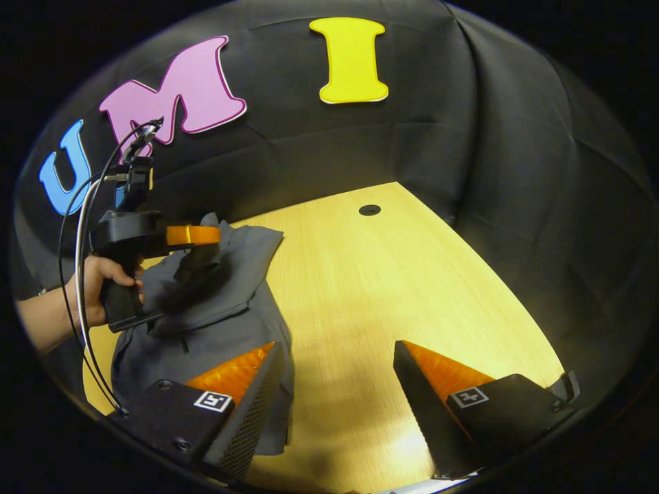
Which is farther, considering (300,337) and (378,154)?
(378,154)

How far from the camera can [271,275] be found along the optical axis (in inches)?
16.38

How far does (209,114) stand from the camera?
0.32 metres

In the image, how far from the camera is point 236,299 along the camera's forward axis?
1.112 ft

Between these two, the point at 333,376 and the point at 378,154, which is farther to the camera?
the point at 378,154

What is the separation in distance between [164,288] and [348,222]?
479 millimetres

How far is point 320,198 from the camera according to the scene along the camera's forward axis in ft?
2.09

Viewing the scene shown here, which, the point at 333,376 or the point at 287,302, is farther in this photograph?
the point at 287,302

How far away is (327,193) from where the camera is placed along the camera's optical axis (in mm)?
618

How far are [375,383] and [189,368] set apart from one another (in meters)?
0.28

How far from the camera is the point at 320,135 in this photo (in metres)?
0.45

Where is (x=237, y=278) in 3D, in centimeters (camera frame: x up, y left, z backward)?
(-6.8, 17.4, -38.8)

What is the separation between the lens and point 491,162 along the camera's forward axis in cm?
40.9

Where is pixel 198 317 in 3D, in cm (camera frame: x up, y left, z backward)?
(-13.9, 23.3, -32.2)

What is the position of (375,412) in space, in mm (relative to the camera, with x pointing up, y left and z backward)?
(-213, -52, -181)

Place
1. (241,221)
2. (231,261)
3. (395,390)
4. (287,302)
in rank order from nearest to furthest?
1. (395,390)
2. (287,302)
3. (231,261)
4. (241,221)

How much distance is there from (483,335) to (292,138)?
0.55 meters

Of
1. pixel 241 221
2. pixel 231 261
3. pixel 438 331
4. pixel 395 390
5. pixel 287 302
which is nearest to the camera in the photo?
pixel 395 390

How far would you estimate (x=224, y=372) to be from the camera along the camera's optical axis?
0.09 meters

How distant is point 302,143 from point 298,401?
55.1 centimetres

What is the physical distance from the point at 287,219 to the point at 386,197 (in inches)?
10.89

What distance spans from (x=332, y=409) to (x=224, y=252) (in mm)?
455

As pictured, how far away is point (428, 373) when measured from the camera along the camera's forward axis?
8.9 centimetres
